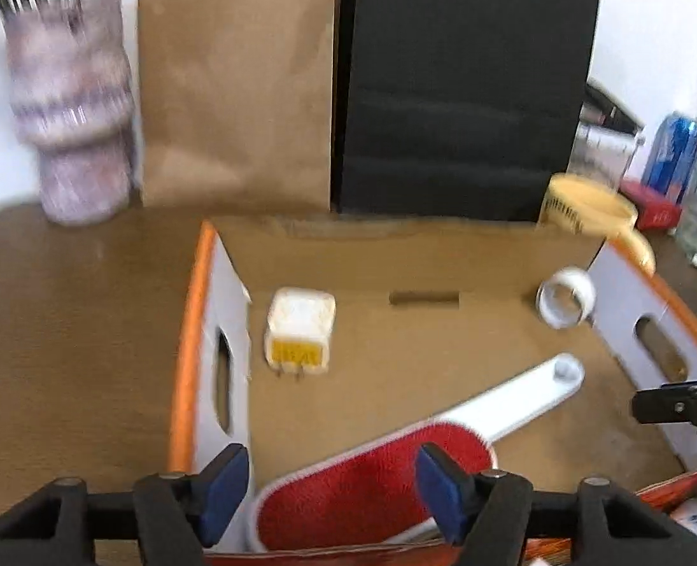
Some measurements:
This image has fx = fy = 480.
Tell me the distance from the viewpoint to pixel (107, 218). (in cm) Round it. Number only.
46
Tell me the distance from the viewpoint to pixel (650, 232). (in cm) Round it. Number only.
57
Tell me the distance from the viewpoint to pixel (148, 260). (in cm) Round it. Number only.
40
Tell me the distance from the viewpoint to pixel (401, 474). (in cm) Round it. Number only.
21
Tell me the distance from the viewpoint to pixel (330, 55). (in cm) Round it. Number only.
44
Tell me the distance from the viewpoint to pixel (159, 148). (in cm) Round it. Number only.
48
